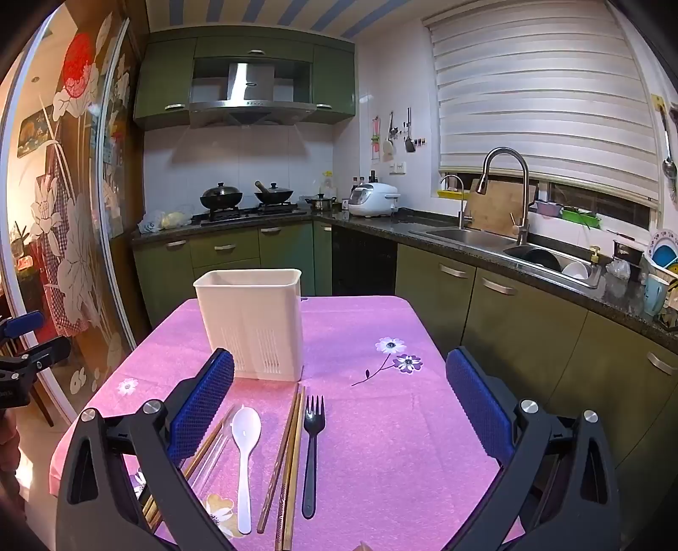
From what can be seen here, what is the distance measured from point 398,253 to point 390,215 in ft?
2.178

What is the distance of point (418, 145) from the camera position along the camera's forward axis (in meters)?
1.535

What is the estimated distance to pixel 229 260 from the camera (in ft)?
5.350

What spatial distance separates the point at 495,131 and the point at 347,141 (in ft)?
4.373

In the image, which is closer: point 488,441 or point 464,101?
point 488,441

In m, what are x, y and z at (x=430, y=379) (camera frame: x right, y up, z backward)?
(0.144, -0.153, -0.362)

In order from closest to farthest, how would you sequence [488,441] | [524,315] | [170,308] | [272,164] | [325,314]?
[488,441], [325,314], [524,315], [170,308], [272,164]

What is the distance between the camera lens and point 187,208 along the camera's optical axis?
1797mm

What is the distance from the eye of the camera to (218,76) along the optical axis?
1551 mm

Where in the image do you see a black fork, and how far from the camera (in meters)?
(313, 449), 0.252 meters

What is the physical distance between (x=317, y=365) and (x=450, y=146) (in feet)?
5.167

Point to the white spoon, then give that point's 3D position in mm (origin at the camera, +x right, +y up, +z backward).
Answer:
[244, 454], at (-106, -199, -237)

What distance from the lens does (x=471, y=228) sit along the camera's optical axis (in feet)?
4.100

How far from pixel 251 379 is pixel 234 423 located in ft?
0.332

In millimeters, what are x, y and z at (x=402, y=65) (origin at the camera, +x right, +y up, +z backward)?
(490, 1597, -1417)

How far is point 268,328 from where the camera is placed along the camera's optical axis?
33.0 centimetres

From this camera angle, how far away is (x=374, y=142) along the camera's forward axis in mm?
1902

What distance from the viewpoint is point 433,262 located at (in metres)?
0.937

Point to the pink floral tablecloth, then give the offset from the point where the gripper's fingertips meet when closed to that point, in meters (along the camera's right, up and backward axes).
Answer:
[381, 424], offset (0.055, -0.145, -0.160)

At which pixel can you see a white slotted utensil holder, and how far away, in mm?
(252, 323), 328 mm

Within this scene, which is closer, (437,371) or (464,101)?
(437,371)
